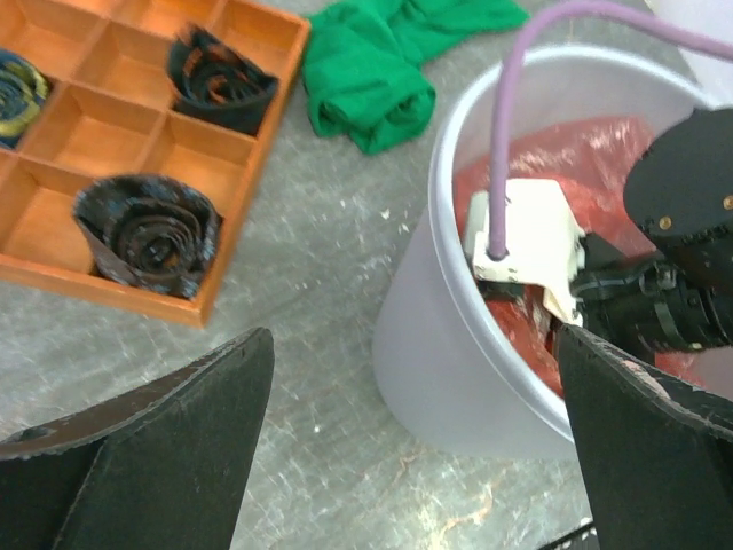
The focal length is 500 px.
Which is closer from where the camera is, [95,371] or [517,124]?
[517,124]

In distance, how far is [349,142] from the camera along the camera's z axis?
55.1 cm

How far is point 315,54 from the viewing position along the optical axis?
52.6cm

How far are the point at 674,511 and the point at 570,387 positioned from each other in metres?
0.05

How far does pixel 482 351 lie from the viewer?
20.7 cm

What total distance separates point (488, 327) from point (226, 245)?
291 millimetres

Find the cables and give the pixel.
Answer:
(498, 172)

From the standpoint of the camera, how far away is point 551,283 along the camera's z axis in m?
0.23

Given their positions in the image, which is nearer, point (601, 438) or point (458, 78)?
point (601, 438)

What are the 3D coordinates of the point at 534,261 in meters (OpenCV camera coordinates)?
(0.076, -0.006, 0.217)

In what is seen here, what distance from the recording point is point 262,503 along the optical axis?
15.76 inches

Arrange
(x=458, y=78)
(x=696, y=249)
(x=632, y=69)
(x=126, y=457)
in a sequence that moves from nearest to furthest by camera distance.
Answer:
(x=126, y=457) → (x=696, y=249) → (x=632, y=69) → (x=458, y=78)

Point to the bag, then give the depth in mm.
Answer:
(598, 149), 304 mm

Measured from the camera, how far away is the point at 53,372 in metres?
0.41

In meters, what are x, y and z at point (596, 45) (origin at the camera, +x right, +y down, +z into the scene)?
(0.348, -0.349, 0.714)

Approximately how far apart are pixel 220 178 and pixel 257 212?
0.05m

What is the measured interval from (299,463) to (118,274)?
0.668ft

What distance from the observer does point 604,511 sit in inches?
4.19

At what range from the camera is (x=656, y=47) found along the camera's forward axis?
2.456 ft
